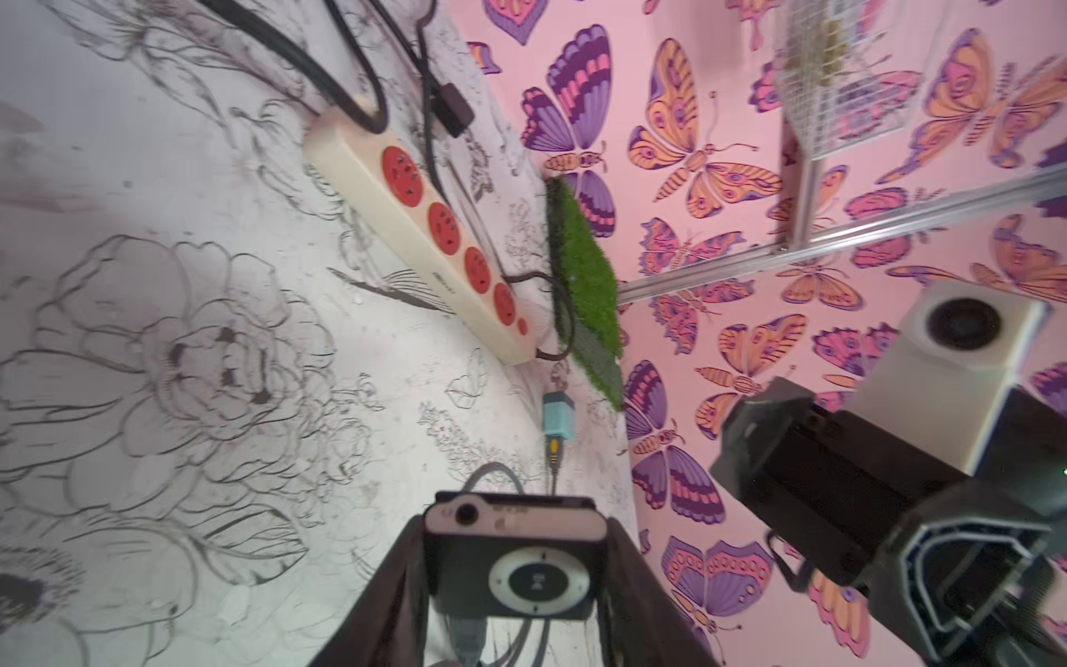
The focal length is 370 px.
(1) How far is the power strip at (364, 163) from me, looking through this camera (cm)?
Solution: Around 21.6 cm.
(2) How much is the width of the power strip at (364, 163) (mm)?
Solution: Maybe 50 mm.
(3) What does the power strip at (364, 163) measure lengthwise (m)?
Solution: It comes to about 0.241 m.
